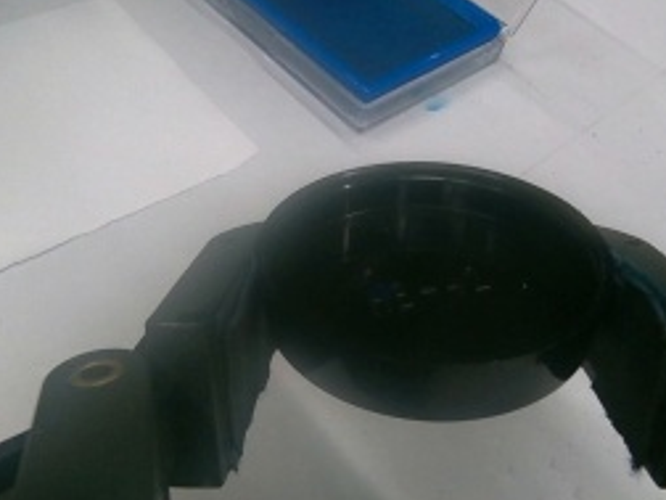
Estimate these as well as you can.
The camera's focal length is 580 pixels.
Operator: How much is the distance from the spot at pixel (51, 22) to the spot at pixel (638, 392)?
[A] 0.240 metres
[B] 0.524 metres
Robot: [A]
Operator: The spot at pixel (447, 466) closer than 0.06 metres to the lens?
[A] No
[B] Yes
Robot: [A]
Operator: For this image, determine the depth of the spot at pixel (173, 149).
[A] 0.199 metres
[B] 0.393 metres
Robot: [A]
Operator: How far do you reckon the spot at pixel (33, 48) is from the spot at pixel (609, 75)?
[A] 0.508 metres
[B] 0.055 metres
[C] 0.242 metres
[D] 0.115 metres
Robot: [C]
